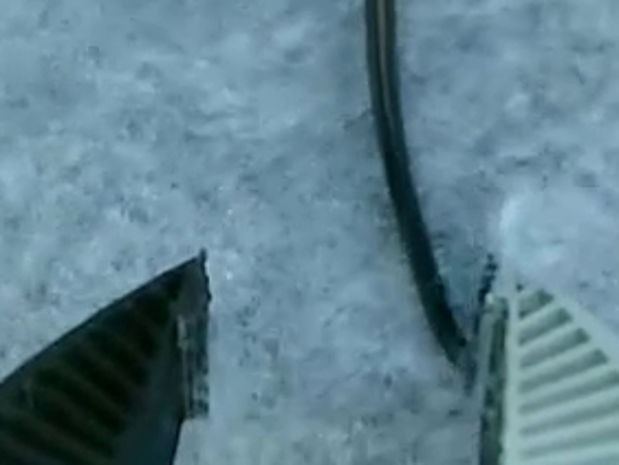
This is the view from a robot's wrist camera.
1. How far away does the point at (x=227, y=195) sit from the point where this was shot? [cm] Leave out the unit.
12.9
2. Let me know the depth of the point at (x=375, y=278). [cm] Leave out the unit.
12.8
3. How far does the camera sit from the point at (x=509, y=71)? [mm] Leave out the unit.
115
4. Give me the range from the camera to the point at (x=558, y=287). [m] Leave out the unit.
0.122
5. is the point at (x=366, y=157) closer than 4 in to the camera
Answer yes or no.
no
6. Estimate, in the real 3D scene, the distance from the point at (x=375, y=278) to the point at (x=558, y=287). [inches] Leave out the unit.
0.9
